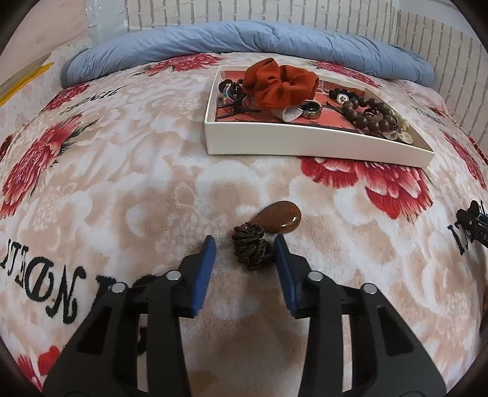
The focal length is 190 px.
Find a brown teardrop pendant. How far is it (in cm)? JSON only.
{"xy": [279, 218], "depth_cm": 13.0}
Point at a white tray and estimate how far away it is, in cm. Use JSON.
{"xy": [305, 143], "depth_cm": 16.3}
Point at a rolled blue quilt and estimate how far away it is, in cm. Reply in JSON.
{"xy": [244, 40], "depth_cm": 53.9}
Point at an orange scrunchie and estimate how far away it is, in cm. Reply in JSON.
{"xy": [279, 82], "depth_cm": 17.4}
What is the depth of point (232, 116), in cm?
21.9
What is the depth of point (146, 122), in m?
0.21
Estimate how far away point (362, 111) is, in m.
0.28
